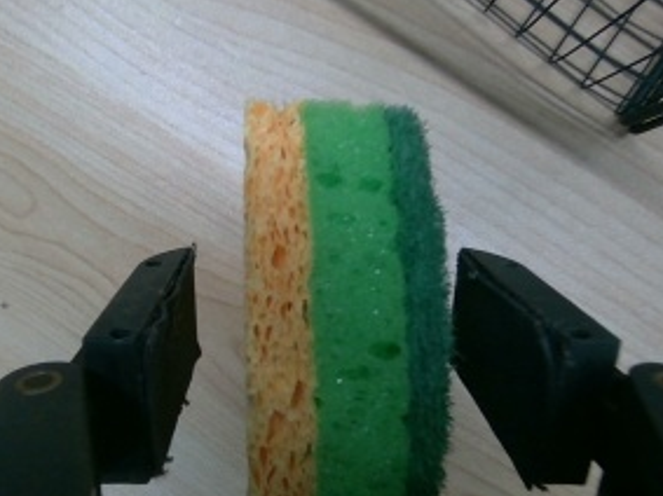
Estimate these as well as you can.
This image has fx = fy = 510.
Would you say the upright sponge seen at (343, 324) sits under 4 cm away from the camera? Yes or no?
no
Range to point (376, 335)? Use centimeters. Round it. Number only.
6
What distance separates point (66, 45) from the camera? Use centimeters. Round it. Number only.
16
From the camera, how far is point (488, 434)? Use centimeters. Round it. Number only.
17
What's the z-distance of point (554, 466) from the camera? Use centimeters. Round it. Number only.
8
Is point (631, 260) less than 9 cm away from where the picture was taken? Yes or no?
no
What is the depth value of point (525, 331)? Use centimeters. Round it. Number only.
8
distance point (631, 260) and the upright sponge seen at (343, 324)
Use centimeters. Round it. Number only.
14
